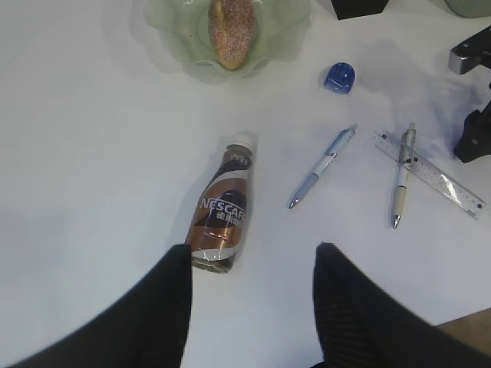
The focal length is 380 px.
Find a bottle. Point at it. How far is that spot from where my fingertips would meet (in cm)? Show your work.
Where the fingertips would meet: at (253, 271), depth: about 12.0 cm
Bottle: at (217, 224), depth: about 40.1 cm
Forward = object depth - fingertip depth = 40.1 - 12.0 = 28.1 cm
Right of the fingertips: about -3.3 cm
Down from the fingertips: about 2.4 cm
Straight-line distance = sqrt(forward^2 + right^2 + down^2) = sqrt(28.1^2 + (-3.3)^2 + 2.4^2) = 28.4 cm
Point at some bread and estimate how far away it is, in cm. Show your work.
Position in the image: (231, 17)
Edges: (209, 34), (252, 34)
Size in the image = 252 - 209 = 43 px
Physical size: about 5.5 cm
Distance = focal length * physical size / size in the image = 380 * 5.5 / 43 = 48.6 cm
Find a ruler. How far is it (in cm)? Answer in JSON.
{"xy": [387, 143], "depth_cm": 50.3}
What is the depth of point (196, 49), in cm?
53.5
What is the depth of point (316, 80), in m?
0.532
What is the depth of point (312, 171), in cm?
48.4
